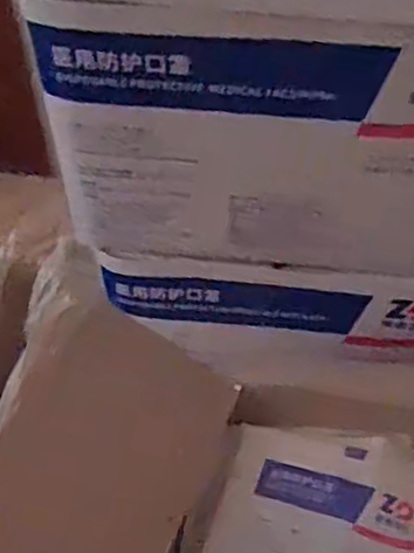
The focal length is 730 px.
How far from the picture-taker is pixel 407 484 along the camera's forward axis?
0.401m

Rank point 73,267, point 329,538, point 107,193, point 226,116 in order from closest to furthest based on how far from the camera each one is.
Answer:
point 329,538, point 226,116, point 107,193, point 73,267

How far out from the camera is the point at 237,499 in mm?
394

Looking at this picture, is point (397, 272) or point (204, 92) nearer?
point (204, 92)

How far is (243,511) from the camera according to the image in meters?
0.390

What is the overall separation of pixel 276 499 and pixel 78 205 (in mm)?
227

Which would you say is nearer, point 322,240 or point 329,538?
point 329,538

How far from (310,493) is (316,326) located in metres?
0.149

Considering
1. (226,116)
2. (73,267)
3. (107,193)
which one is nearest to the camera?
(226,116)

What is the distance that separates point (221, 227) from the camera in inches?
18.50

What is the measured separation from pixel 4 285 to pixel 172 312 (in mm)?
292

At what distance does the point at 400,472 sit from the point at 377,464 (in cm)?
1.6

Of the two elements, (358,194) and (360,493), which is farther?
(358,194)

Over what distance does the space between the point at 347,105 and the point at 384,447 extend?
186mm

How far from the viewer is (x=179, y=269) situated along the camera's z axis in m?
0.505

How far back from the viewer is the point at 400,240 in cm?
46.5

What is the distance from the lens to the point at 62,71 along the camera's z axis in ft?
1.321

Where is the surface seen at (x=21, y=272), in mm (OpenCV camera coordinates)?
(-191, -3, 747)

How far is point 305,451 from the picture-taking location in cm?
40.8

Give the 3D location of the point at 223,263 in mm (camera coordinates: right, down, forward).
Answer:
(11, -8, 491)

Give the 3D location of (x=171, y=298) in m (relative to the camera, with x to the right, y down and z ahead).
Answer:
(-0.026, 0.016, 0.521)

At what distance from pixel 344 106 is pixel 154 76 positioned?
0.329ft

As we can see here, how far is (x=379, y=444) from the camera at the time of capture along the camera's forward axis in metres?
0.407
